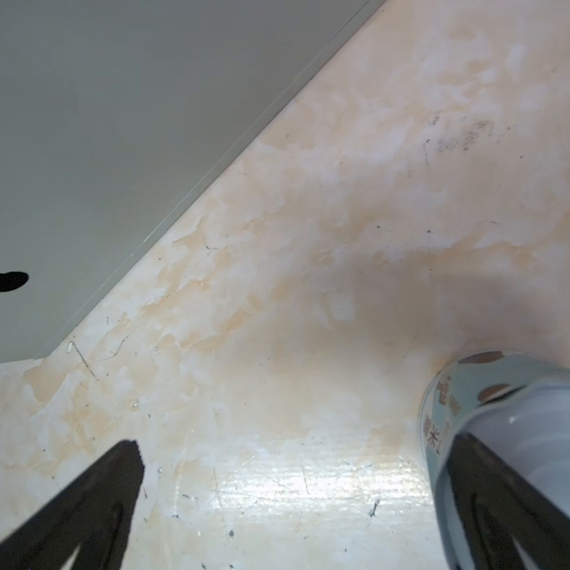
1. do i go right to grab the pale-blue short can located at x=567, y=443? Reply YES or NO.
YES
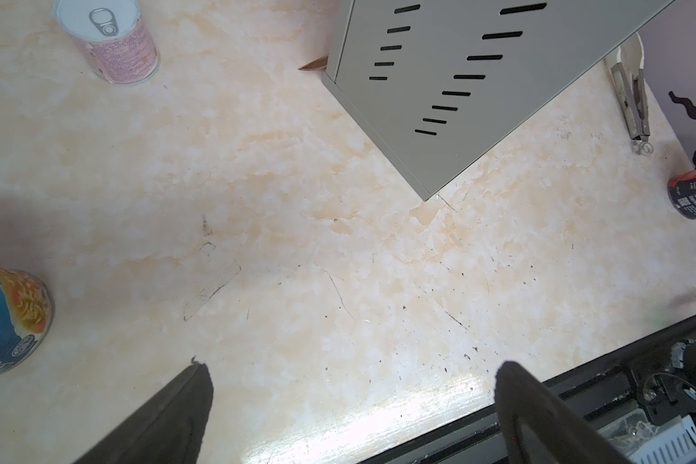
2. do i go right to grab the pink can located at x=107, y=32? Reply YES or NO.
NO
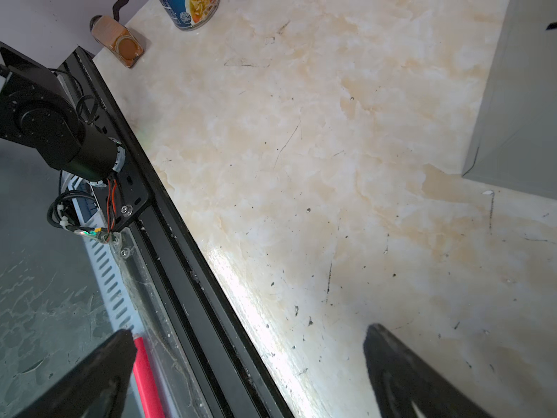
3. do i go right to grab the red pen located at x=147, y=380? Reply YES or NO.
NO
